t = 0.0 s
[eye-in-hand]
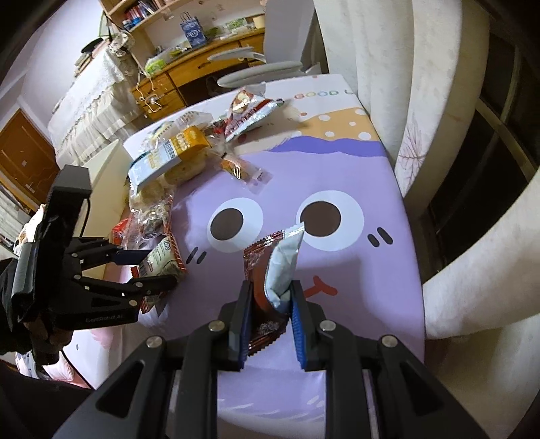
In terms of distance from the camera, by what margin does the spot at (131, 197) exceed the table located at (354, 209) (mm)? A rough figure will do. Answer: 60
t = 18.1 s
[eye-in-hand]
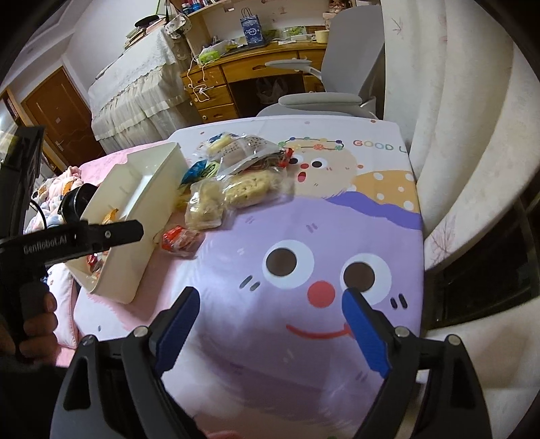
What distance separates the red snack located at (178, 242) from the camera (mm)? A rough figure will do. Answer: 289
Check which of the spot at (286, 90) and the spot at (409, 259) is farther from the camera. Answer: spot at (286, 90)
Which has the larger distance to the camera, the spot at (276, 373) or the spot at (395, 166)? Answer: spot at (395, 166)
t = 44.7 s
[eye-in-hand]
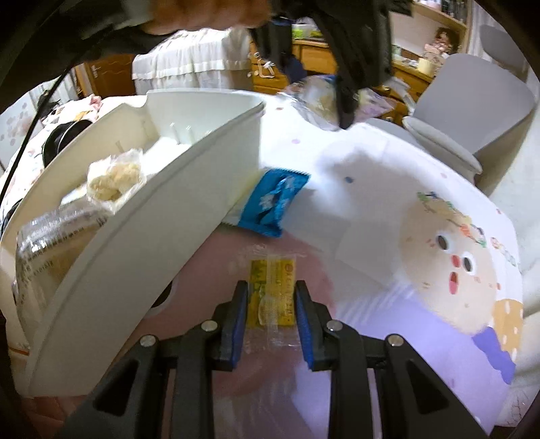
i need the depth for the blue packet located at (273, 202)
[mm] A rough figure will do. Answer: 168
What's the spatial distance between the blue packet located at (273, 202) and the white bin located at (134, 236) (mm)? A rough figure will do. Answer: 109
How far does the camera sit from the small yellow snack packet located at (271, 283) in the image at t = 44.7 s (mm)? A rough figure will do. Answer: 116
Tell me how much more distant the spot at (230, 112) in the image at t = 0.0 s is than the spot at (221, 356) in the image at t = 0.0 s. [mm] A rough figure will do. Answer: 219
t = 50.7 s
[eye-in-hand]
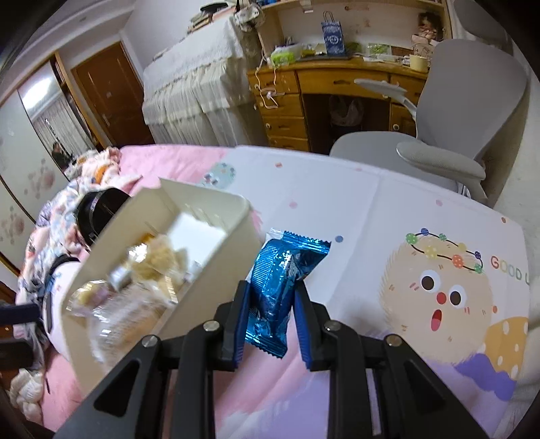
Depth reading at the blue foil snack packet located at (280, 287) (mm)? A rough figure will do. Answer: 108
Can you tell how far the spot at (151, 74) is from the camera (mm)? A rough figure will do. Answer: 1441
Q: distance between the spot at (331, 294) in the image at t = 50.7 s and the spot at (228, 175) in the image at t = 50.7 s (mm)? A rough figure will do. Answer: 307
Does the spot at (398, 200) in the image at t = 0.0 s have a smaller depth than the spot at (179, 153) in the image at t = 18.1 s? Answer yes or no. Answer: yes
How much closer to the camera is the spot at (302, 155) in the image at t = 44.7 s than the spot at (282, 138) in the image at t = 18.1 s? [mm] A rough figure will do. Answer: 171
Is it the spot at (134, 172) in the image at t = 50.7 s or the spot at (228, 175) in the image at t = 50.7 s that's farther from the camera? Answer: spot at (134, 172) in the image at t = 50.7 s
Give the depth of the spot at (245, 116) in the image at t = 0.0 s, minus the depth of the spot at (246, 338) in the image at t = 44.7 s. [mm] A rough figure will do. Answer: 129
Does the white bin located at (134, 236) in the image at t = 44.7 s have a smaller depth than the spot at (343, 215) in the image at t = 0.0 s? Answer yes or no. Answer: yes
